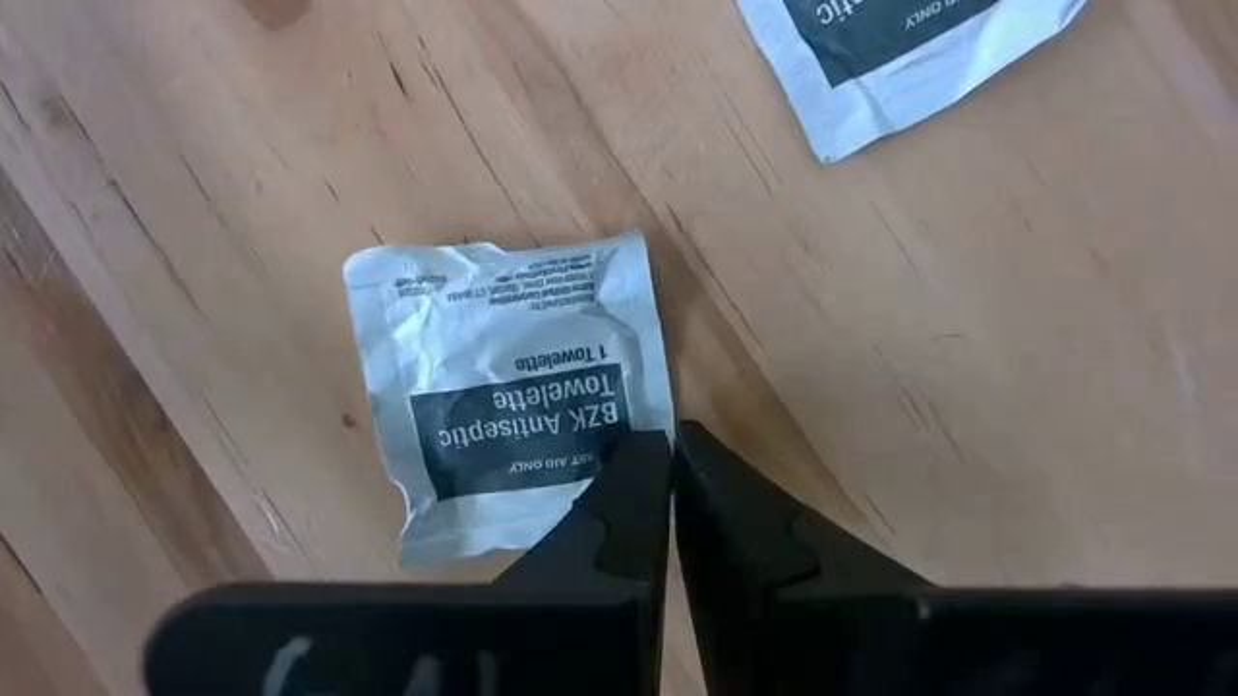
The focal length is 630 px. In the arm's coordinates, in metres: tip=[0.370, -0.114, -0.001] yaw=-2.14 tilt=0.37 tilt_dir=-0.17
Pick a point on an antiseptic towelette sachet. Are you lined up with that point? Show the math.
Antiseptic towelette sachet: pixel (507, 414)
Where the gripper would land: (680, 462)
Gap right in the picture ~ -0.024 m
Gap up in the picture ~ 0.010 m
Picture right, in the arm's axes = (cos(yaw), sin(yaw)) = (cos(-2.14), sin(-2.14)) = (-0.539, -0.842)
Picture up, in the arm's axes = (-sin(yaw), cos(yaw)) = (0.842, -0.539)
Move = gap right * picture right + gap up * picture up = -0.024 * (-0.539, -0.842) + 0.010 * (0.842, -0.539) = (0.021, 0.015) m
Goal = tip + move = (0.370, -0.114) + (0.021, 0.015) = (0.391, -0.099) m
Length of the move = sqrt(0.021**2 + 0.015**2) = 0.026 m
Lined up (within 0.02 m)? 0.026 >= 0.02, so no
